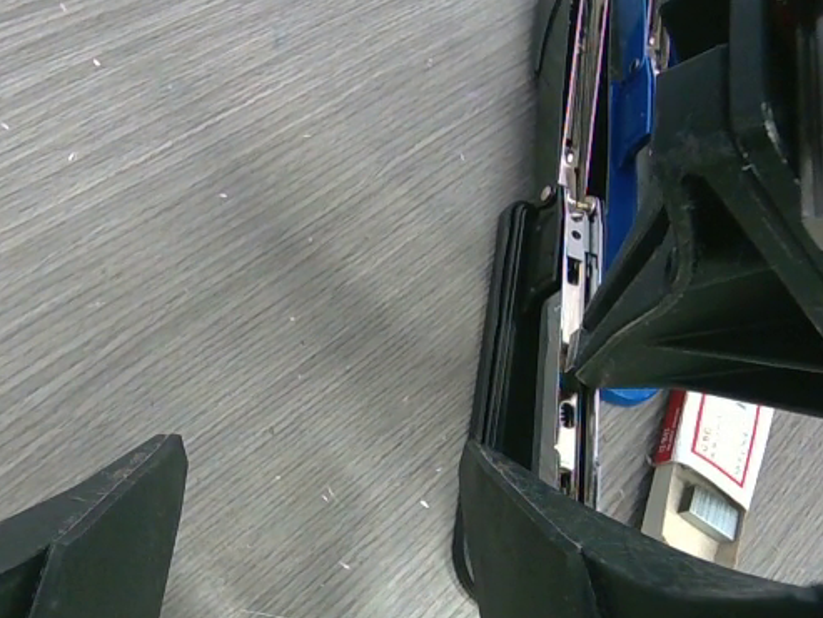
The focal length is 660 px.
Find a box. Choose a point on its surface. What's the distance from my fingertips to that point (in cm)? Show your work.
Where the fingertips would meet: at (319, 451), depth ≈ 14.9 cm
Box: at (713, 440), depth ≈ 24.0 cm
Ahead = object depth - fingertip depth = 24.0 - 14.9 = 9.1 cm
Right of the fingertips ≈ 14.5 cm
Down from the fingertips ≈ 0.7 cm
Straight-line distance = √(ahead² + right² + down²) = √(9.1² + 14.5² + 0.7²) = 17.1 cm
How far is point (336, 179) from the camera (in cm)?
25.4
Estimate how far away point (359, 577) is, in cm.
20.9
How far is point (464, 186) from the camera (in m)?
0.268
